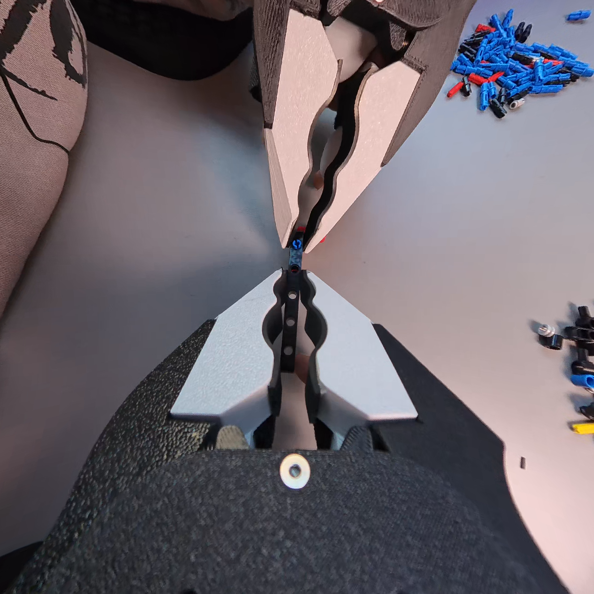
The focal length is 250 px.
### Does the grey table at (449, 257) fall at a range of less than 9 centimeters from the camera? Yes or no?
No

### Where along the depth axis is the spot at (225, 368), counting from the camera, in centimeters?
Around 8 centimeters

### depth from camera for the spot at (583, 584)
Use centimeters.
Around 13 centimeters

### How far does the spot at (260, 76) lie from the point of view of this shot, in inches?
Around 4 inches

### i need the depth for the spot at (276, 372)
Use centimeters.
Around 8 centimeters

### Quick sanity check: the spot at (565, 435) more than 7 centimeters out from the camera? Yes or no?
Yes

